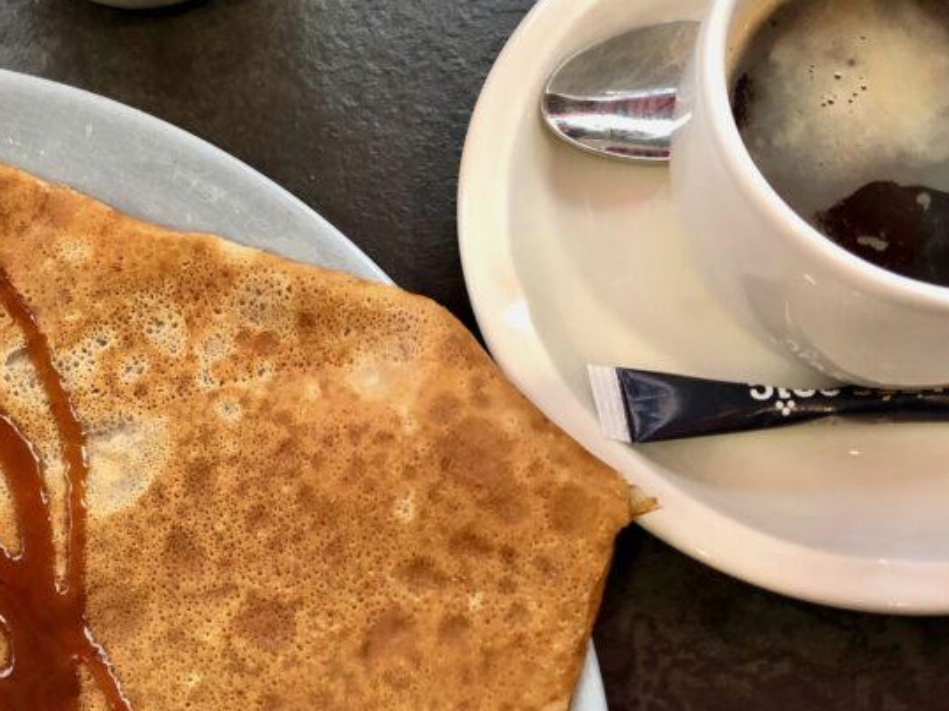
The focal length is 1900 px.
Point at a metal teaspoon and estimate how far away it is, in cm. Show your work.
Position in the image: (621, 92)
Edge pixels: (561, 136), (695, 25)
Size in the image = √((695 - 561)² + (136 - 25)²) = 174 px
Real size ≈ 3.2 cm
Distance = focal length × real size / size in the image = 1900 × 3.2 / 174 = 34.9 cm
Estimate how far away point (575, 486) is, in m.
0.318
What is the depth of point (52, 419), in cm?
33.3
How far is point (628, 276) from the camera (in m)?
0.347
